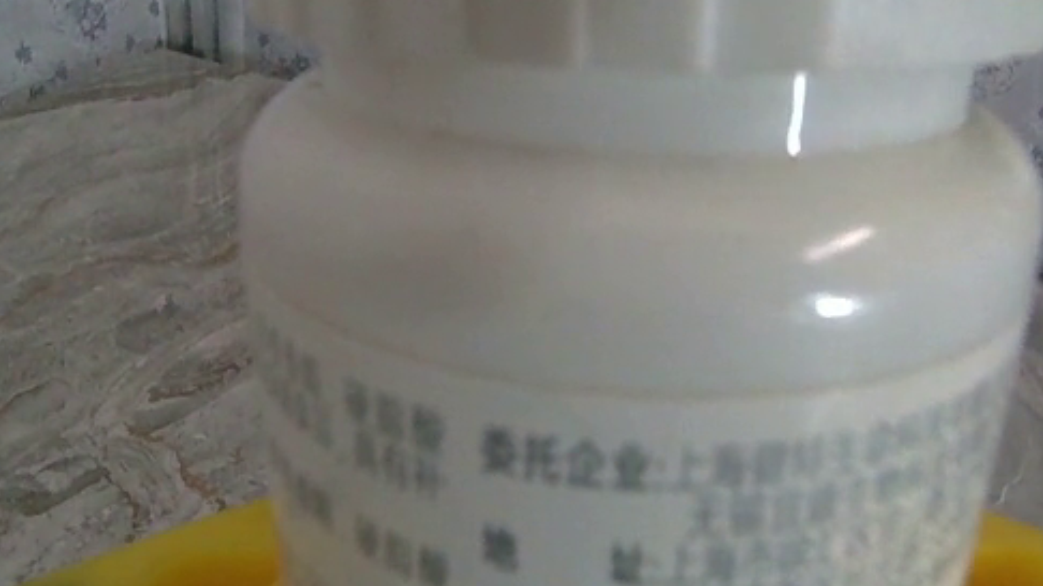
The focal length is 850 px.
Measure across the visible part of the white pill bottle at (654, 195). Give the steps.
Real size ≈ 5.0 cm
Edge pixels: (241, 195), (1041, 195)
Size in the image = 1041 - 241 = 800 px
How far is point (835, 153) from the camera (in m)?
0.046
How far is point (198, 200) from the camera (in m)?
0.426
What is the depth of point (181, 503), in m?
0.272
